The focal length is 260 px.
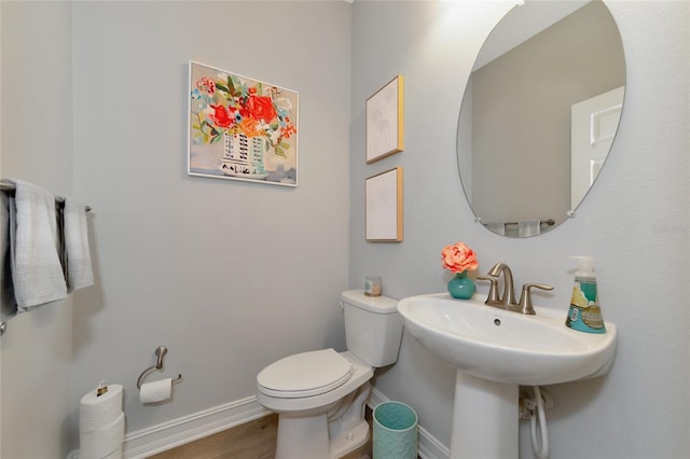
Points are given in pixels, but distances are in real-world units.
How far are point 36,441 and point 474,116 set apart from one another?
1.88 metres

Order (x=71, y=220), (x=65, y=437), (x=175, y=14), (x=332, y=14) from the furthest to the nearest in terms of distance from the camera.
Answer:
1. (x=332, y=14)
2. (x=175, y=14)
3. (x=65, y=437)
4. (x=71, y=220)

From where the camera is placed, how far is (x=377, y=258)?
4.88ft

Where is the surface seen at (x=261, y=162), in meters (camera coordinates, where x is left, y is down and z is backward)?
(0.47, -0.38, -1.46)

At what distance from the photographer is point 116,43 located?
1.16m

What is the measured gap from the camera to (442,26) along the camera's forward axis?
111 cm

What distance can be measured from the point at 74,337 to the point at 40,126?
86 cm

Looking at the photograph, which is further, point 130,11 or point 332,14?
point 332,14

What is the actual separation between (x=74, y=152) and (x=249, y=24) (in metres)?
1.08

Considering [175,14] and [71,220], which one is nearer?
[71,220]

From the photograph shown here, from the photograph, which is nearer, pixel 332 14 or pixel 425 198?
pixel 425 198

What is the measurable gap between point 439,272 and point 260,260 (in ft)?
3.15

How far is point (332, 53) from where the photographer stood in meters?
1.70

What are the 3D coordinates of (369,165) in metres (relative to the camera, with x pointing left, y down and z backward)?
(-0.15, -0.39, -1.57)

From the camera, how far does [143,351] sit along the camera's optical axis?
47.7 inches

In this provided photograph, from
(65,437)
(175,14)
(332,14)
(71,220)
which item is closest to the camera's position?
(71,220)

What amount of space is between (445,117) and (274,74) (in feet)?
3.38

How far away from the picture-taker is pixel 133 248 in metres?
1.20

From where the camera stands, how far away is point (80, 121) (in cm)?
110

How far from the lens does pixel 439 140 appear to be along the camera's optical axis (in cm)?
113

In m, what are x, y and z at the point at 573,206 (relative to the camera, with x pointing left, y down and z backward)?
(-0.65, -0.07, -0.73)

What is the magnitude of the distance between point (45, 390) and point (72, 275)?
1.43ft

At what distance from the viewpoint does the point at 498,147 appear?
3.10ft
